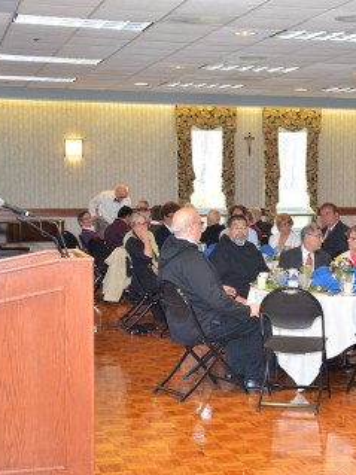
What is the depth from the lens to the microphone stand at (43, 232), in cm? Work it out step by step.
Edges: (22, 216), (70, 257)
Physical span parallel to the image plane ≈ 31.1 cm
Apparent span = √((70 - 22)² + (257 - 216)²) = 63 px
Focal length ≈ 990 px
Depth = focal length · physical span / apparent span = 990 · 31.1 / 63 = 488.7 cm
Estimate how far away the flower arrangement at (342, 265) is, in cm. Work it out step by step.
Edges: (330, 266), (354, 266)
Physical span parallel to the image plane ≈ 19.8 cm
Apparent span = 354 - 330 = 24 px
Depth = focal length · physical span / apparent span = 990 · 19.8 / 24 = 816.8 cm
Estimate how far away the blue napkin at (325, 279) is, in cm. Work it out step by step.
Edges: (311, 282), (339, 282)
Physical span parallel to the image plane ≈ 22.6 cm
Apparent span = 339 - 311 = 28 px
Depth = focal length · physical span / apparent span = 990 · 22.6 / 28 = 799.1 cm
